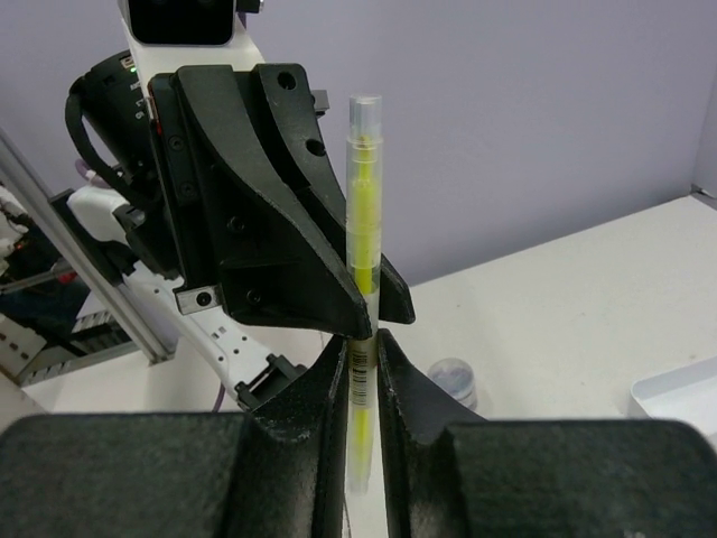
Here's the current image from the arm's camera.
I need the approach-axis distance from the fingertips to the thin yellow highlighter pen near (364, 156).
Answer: 0.011 m
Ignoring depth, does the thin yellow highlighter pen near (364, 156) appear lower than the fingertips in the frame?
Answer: no
